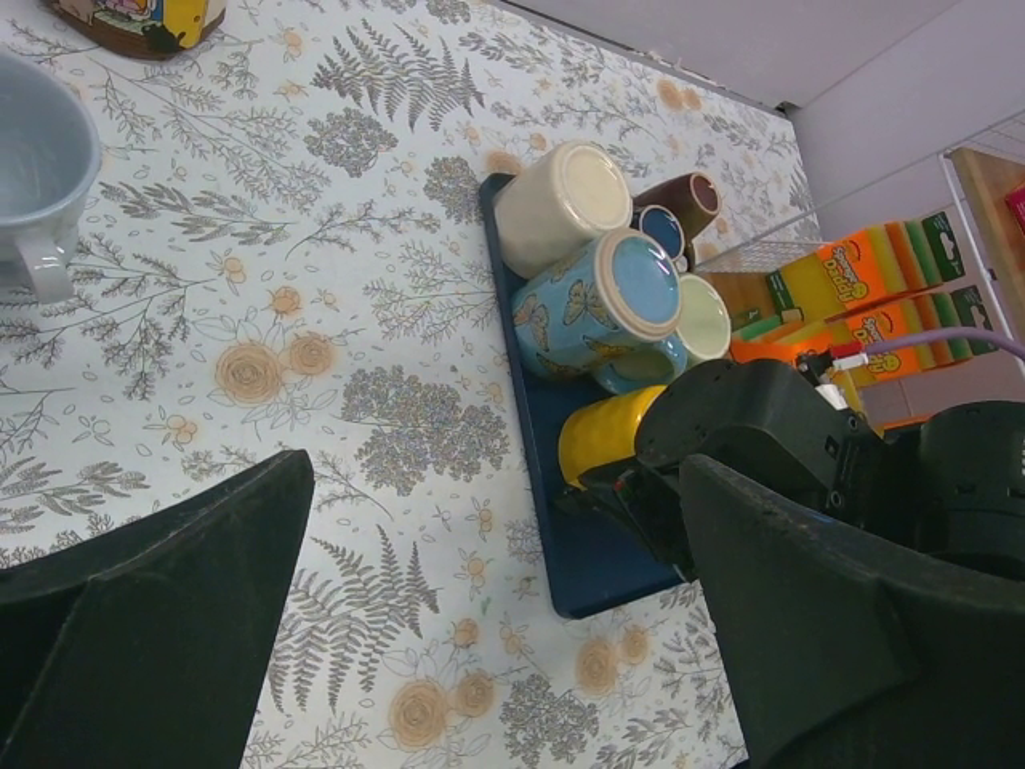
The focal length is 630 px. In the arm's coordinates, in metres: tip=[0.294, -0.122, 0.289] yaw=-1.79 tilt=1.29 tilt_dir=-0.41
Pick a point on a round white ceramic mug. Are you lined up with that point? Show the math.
Round white ceramic mug: pixel (48, 132)
Spot straight below the gripper: (241, 555)
Error right in the picture ≈ -0.130 m
Error up in the picture ≈ 0.179 m
Picture right, in the arm's axes = (cos(yaw), sin(yaw)) = (cos(-1.79), sin(-1.79)) = (-0.217, -0.976)
Picture up, in the arm's axes = (-sin(yaw), cos(yaw)) = (0.976, -0.217)
Move = error right × picture right + error up × picture up = -0.130 × (-0.217, -0.976) + 0.179 × (0.976, -0.217) = (0.203, 0.088) m
Goal = tip + move = (0.294, -0.122) + (0.203, 0.088) = (0.497, -0.034) m
Length of the move = √(0.203² + 0.088²) = 0.221 m
Lined up (within 0.02 m)? 0.221 ≥ 0.02, so no
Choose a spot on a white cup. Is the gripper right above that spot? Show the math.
White cup: pixel (570, 199)
Spot straight below the gripper: (241, 555)
Error right in the picture ≈ 0.169 m
Error up in the picture ≈ 0.252 m
Picture right, in the arm's axes = (cos(yaw), sin(yaw)) = (cos(-1.79), sin(-1.79)) = (-0.217, -0.976)
Picture up, in the arm's axes = (-sin(yaw), cos(yaw)) = (0.976, -0.217)
Move = error right × picture right + error up × picture up = 0.169 × (-0.217, -0.976) + 0.252 × (0.976, -0.217) = (0.209, -0.220) m
Goal = tip + move = (0.294, -0.122) + (0.209, -0.220) = (0.503, -0.342) m
Length of the move = √(0.209² + (-0.220)²) = 0.303 m
Lined up (within 0.02 m)? 0.303 ≥ 0.02, so no
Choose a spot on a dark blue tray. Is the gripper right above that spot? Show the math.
Dark blue tray: pixel (599, 567)
Spot straight below the gripper: (241, 555)
Error right in the picture ≈ 0.267 m
Error up in the picture ≈ 0.006 m
Picture right, in the arm's axes = (cos(yaw), sin(yaw)) = (cos(-1.79), sin(-1.79)) = (-0.217, -0.976)
Picture up, in the arm's axes = (-sin(yaw), cos(yaw)) = (0.976, -0.217)
Move = error right × picture right + error up × picture up = 0.267 × (-0.217, -0.976) + 0.006 × (0.976, -0.217) = (-0.052, -0.262) m
Goal = tip + move = (0.294, -0.122) + (-0.052, -0.262) = (0.242, -0.384) m
Length of the move = √((-0.052)² + (-0.262)²) = 0.267 m
Lined up (within 0.02 m)? 0.267 ≥ 0.02, so no
